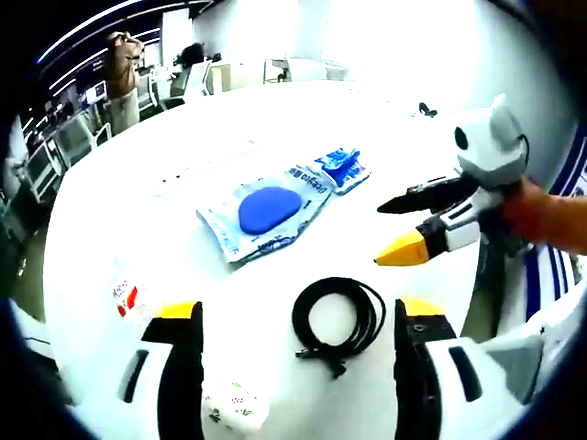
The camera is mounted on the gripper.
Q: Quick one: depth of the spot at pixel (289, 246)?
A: 27.4 cm.
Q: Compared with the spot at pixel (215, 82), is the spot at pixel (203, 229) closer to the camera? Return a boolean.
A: True
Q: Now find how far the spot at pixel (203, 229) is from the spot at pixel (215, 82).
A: 384.6 cm.
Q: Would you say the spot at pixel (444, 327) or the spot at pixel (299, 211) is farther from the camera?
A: The spot at pixel (299, 211).
